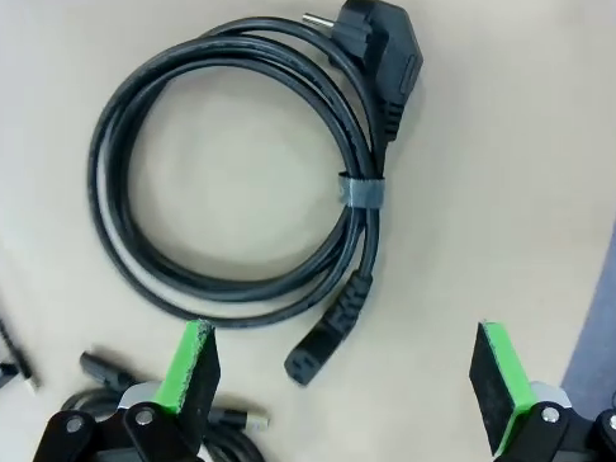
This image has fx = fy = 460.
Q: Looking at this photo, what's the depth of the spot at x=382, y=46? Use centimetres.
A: Around 18.4 centimetres.
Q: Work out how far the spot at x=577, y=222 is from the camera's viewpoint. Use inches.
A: Close to 8.4 inches.
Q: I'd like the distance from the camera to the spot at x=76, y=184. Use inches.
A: Approximately 9.7 inches.
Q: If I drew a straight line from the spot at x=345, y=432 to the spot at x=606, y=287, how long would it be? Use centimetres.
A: Estimated: 113.5 centimetres.
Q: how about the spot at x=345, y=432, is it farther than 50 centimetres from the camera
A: No.
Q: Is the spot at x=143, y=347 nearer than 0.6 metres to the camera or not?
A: Yes.
